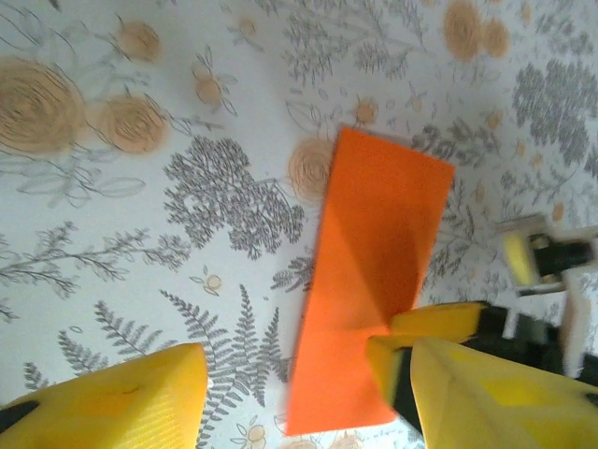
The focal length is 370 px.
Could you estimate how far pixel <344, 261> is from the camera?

24.2 centimeters or so.

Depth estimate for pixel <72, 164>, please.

16.5 centimeters from the camera.

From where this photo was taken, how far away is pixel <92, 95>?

Somewhere near 16.6 centimeters.

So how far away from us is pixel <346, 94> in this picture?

About 23.4 centimeters from the camera.

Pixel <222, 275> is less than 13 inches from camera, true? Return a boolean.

true

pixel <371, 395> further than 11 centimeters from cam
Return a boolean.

true

